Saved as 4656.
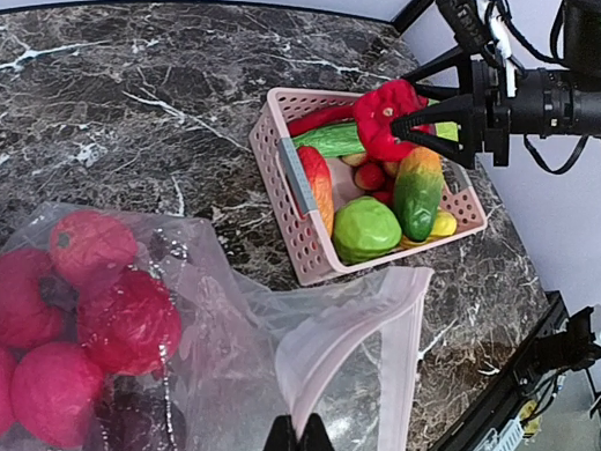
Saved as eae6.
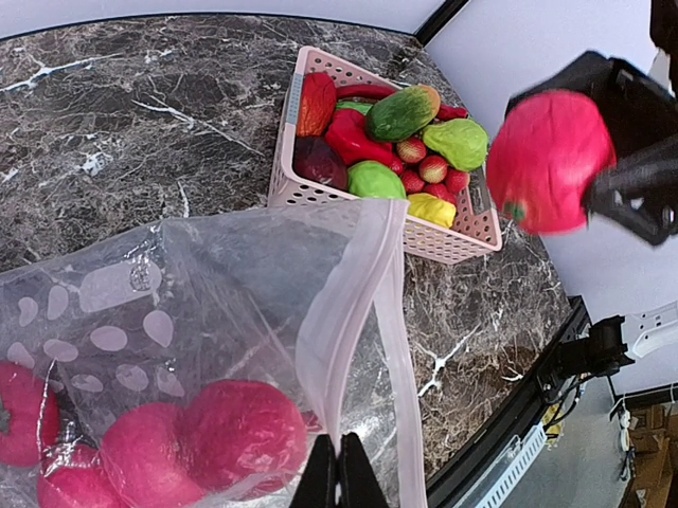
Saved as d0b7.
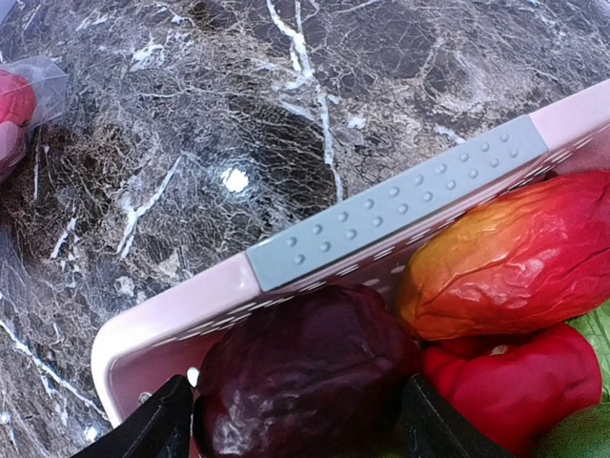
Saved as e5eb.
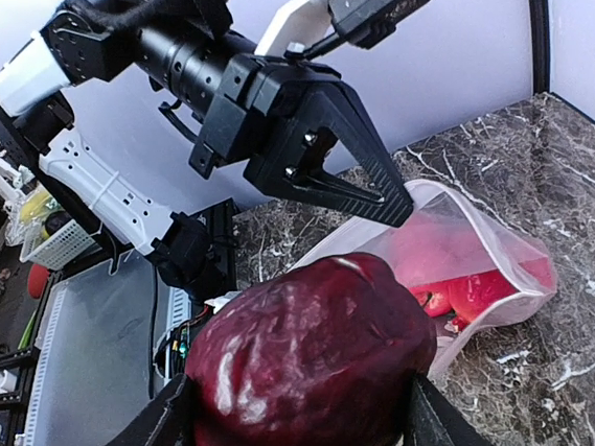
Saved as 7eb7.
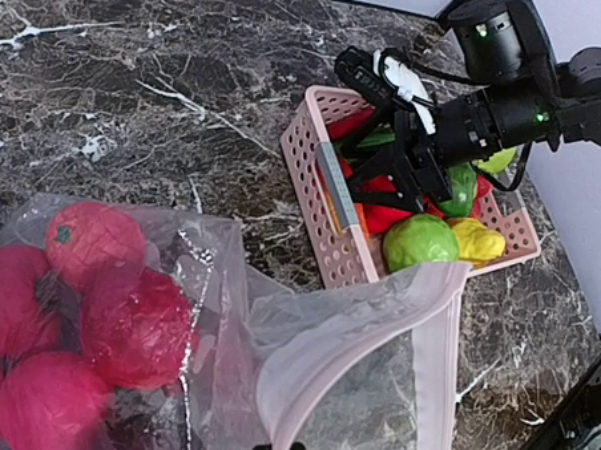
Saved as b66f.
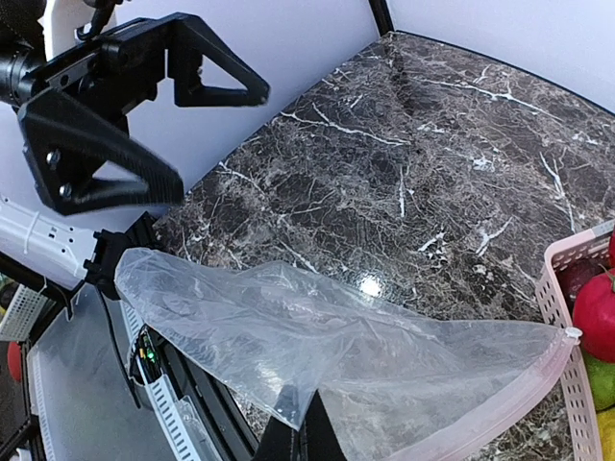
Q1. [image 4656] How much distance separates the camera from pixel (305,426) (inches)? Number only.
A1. 3.3

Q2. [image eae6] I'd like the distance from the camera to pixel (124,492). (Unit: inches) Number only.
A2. 6.4

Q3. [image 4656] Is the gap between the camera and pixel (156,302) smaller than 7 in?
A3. Nope.

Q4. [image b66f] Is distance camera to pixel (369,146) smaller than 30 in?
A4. Yep.

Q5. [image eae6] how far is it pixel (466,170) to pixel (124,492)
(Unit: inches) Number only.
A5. 19.2

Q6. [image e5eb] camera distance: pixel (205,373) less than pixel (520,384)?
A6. Yep.

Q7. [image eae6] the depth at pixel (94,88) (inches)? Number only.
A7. 12.9

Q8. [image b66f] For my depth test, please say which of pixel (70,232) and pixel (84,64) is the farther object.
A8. pixel (70,232)

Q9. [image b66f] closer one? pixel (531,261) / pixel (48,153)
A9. pixel (48,153)

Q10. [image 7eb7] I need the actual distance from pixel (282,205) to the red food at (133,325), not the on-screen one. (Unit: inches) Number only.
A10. 9.4

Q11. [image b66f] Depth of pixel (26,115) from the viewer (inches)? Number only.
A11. 3.7

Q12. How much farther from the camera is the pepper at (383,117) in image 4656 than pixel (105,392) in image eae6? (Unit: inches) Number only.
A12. 4.8

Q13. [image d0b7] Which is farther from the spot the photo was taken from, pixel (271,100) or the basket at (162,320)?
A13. pixel (271,100)

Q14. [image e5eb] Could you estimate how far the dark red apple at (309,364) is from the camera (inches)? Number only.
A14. 3.0

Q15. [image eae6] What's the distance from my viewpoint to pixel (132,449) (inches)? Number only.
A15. 6.7

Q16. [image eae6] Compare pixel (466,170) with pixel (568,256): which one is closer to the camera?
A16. pixel (466,170)

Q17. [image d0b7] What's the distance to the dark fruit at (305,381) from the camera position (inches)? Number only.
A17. 3.2

